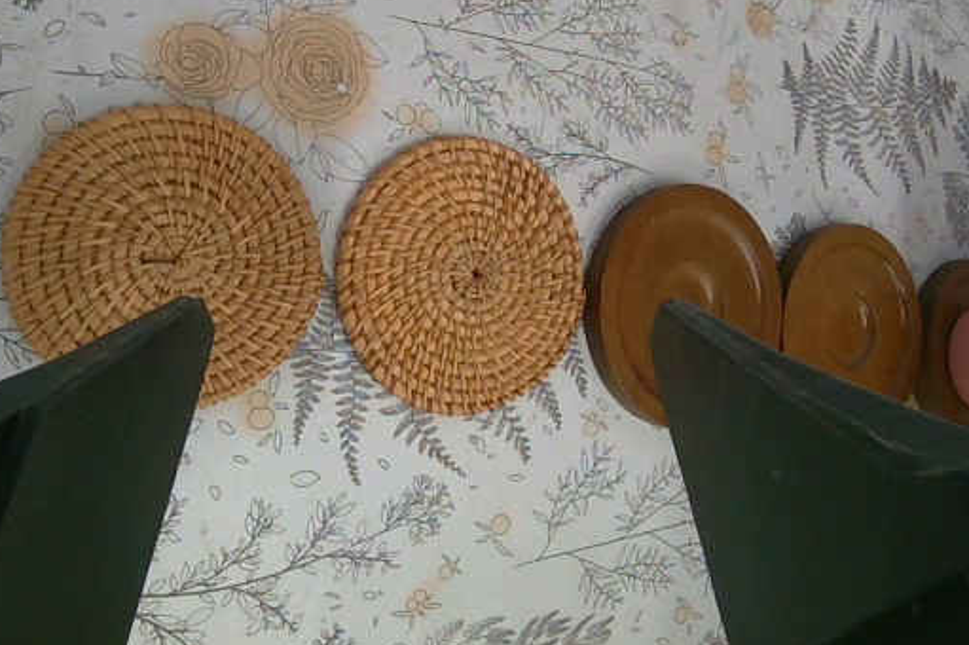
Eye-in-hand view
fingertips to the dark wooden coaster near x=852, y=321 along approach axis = 122mm
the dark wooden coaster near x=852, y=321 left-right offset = 215mm right
